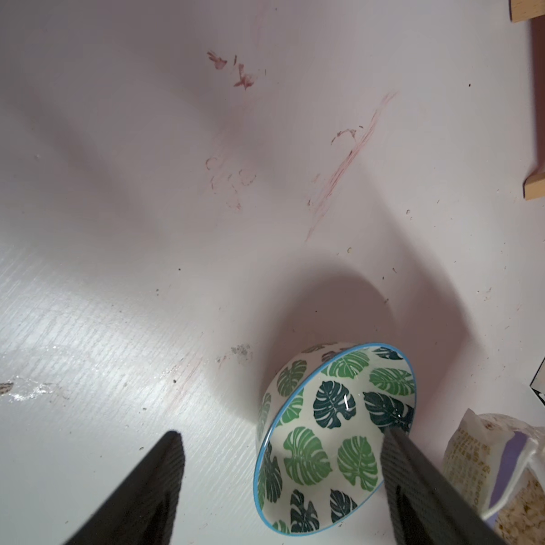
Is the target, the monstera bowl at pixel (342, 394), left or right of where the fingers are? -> Right
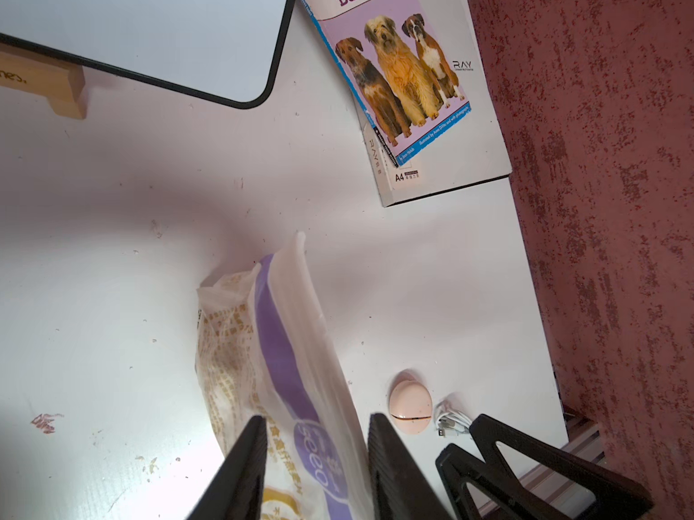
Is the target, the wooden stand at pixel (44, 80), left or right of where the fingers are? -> Left
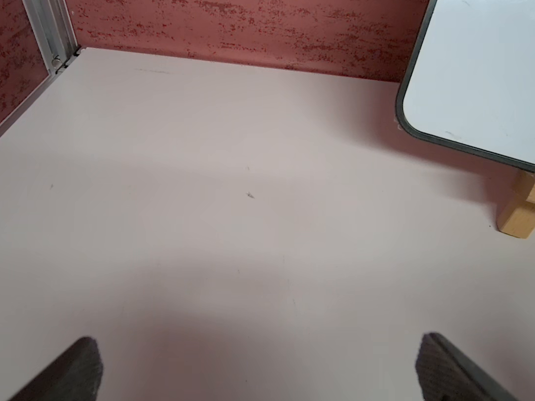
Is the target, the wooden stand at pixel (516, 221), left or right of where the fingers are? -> Right
